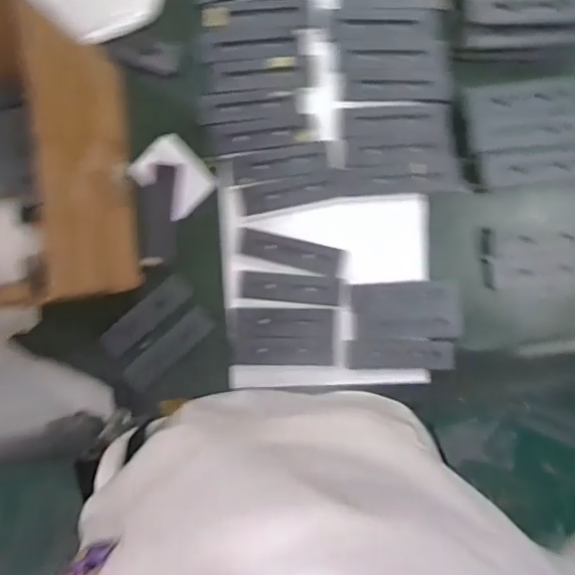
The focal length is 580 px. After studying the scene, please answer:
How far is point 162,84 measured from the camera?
59.5 centimetres

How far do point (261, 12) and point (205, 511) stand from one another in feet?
1.60

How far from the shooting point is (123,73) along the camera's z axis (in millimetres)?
583

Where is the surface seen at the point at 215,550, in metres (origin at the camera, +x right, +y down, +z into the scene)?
(-0.037, 0.134, 0.297)

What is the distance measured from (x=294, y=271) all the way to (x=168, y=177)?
16.4 cm

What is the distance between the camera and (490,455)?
4.590ft

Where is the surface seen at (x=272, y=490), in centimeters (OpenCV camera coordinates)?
(-0.9, 11.7, 33.6)

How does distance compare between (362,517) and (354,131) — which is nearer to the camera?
(362,517)

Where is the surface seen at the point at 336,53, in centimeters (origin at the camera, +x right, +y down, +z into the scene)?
(5.0, -23.9, 59.6)

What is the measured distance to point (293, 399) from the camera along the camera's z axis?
21.80 inches

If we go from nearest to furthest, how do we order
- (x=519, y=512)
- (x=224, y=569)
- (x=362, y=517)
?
(x=224, y=569) < (x=362, y=517) < (x=519, y=512)

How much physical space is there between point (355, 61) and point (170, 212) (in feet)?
0.81

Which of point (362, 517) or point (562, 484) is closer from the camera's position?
point (362, 517)

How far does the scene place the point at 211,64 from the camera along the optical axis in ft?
1.95

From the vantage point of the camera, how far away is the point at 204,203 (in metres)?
0.62

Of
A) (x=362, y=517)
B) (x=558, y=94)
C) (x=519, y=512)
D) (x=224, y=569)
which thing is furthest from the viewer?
(x=519, y=512)

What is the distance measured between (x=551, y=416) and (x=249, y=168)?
109.2 centimetres

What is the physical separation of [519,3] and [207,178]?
1.129 feet

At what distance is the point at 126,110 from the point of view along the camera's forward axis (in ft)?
1.95

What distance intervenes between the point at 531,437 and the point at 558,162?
3.253ft

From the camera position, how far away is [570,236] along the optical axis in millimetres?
588

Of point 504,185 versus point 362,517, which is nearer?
point 362,517

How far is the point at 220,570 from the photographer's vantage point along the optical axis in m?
0.28
